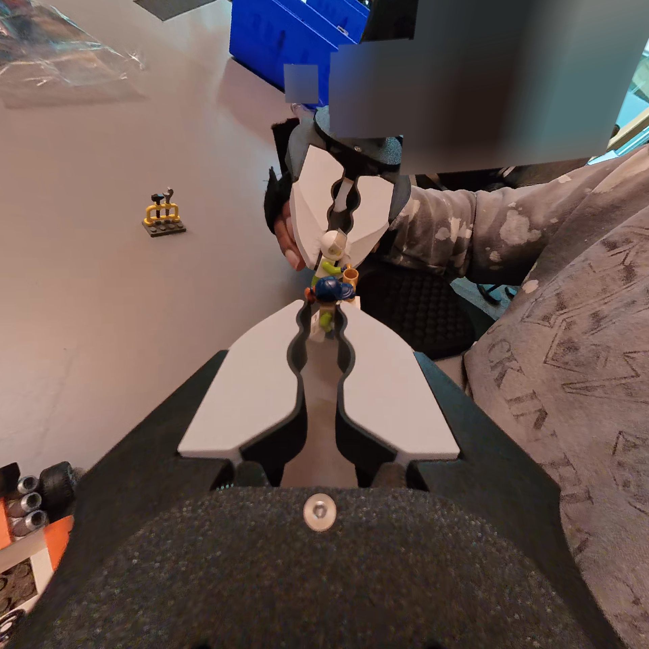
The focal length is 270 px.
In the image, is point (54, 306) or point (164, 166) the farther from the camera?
point (164, 166)

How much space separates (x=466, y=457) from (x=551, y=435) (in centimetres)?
24.2

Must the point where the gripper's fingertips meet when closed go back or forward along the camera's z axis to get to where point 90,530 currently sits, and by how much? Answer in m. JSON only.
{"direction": "back", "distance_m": 0.094}

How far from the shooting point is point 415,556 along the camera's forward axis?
0.044 metres

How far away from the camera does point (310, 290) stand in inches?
5.16

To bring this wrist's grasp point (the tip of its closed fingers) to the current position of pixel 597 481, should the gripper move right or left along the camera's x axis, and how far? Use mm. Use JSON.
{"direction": "right", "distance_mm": 199}

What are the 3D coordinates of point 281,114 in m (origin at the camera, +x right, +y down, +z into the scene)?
(-0.076, -0.376, 0.487)

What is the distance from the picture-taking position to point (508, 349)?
28.6 centimetres

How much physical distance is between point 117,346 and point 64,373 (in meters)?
0.031

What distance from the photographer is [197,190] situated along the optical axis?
0.298 meters

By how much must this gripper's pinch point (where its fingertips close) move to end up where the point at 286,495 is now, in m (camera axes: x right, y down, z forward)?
(-0.006, 0.041, -0.092)

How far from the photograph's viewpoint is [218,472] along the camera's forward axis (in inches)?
2.31

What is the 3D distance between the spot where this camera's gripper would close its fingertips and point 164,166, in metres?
0.278

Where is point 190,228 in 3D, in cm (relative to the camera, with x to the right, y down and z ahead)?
(-13.2, -9.5, 26.8)

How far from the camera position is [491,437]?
0.067 metres

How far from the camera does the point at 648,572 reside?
0.163 meters

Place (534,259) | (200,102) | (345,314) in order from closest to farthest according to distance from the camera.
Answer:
1. (345,314)
2. (534,259)
3. (200,102)

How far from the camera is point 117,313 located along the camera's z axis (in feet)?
0.659

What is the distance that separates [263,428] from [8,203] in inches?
11.17

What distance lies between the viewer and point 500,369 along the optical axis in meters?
0.286

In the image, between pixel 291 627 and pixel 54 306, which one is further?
pixel 54 306

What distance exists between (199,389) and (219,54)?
673 millimetres

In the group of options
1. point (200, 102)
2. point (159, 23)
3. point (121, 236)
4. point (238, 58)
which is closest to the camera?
point (121, 236)

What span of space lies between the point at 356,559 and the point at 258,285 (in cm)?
25.2

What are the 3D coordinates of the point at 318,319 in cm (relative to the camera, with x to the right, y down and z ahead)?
(-0.3, -0.2, 14.2)

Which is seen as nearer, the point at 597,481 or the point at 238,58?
the point at 597,481

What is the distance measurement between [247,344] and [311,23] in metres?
0.842
